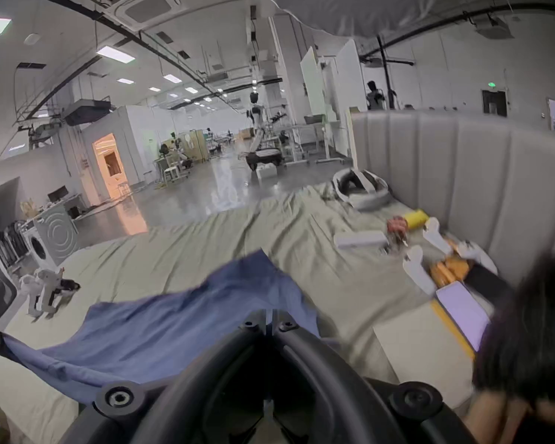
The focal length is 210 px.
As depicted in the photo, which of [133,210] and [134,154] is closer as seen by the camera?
[133,210]

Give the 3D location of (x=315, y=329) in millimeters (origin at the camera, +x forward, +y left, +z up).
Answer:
(358, -73, -200)

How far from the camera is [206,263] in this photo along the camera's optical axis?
0.631 m

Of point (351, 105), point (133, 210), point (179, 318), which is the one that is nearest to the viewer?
point (179, 318)

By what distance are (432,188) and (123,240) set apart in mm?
1425

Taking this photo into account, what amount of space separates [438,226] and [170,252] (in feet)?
2.972

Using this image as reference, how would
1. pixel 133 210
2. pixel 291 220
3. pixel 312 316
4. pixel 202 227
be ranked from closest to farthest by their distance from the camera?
1. pixel 312 316
2. pixel 291 220
3. pixel 202 227
4. pixel 133 210

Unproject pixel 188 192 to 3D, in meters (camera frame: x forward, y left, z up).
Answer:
(3.857, 1.723, 0.578)

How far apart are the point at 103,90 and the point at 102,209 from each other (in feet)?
13.353

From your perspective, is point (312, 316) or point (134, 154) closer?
point (312, 316)

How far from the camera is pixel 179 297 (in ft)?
1.646

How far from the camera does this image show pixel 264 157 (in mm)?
3820

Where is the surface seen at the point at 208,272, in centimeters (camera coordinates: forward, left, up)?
(58.8, 20.1, -14.7)

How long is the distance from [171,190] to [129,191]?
291.1 centimetres

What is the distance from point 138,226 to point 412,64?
9556mm

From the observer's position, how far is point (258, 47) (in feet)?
17.422

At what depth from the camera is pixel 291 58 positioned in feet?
15.120

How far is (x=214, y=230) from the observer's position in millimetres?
837

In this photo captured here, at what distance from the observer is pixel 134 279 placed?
0.606 m

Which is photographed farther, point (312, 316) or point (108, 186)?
point (108, 186)

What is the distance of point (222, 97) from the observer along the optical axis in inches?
240.21

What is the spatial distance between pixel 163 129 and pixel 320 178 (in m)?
6.194

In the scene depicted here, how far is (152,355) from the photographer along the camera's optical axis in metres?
0.341
